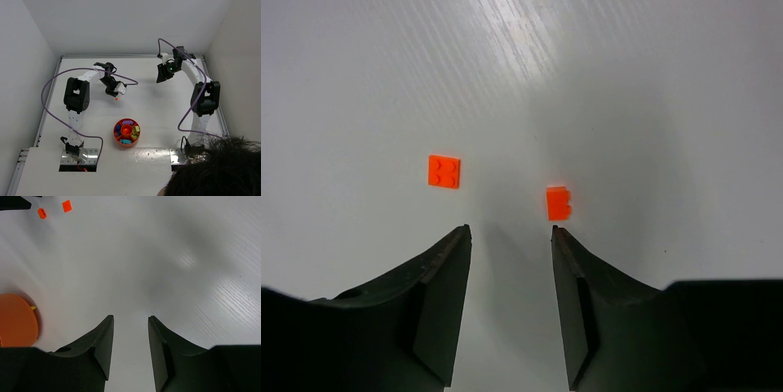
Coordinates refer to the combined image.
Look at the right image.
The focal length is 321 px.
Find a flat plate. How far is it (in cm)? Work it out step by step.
Position in the image: (444, 172)
Endpoints: (428, 170), (460, 172)
Span in the image = sqrt((460 - 428)^2 + (172 - 170)^2) = 32 px
Real span: about 1.7 cm
Distance = focal length * real span / span in the image = 321 * 1.7 / 32 = 17.1 cm
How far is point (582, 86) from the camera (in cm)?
15.0
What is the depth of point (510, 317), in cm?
19.6
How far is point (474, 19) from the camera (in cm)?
14.6
